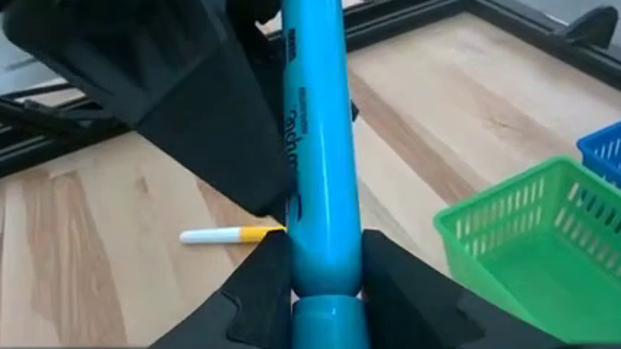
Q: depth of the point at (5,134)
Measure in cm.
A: That's 48.8 centimeters.
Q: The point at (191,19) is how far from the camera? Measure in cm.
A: The point at (191,19) sits about 10.6 centimeters away.
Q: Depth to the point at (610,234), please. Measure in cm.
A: Its depth is about 31.7 centimeters.
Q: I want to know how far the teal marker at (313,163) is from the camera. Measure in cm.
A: The teal marker at (313,163) sits about 10.5 centimeters away.
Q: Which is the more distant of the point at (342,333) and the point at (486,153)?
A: The point at (486,153) is more distant.
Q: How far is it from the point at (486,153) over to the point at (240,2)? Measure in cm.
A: 31.8 centimeters or so.
